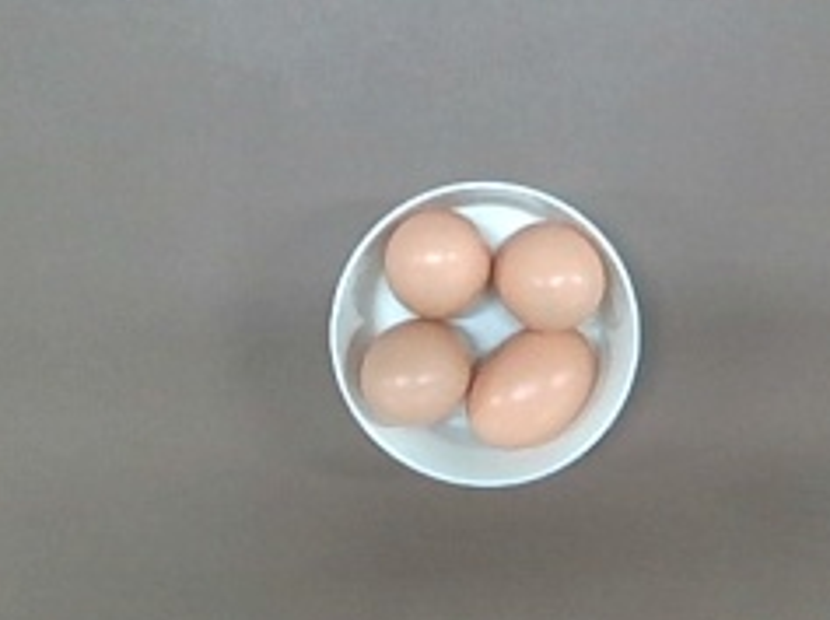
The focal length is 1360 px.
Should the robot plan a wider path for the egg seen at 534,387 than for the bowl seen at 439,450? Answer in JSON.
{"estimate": "no"}
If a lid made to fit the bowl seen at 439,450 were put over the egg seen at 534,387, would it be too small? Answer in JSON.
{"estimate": "no"}
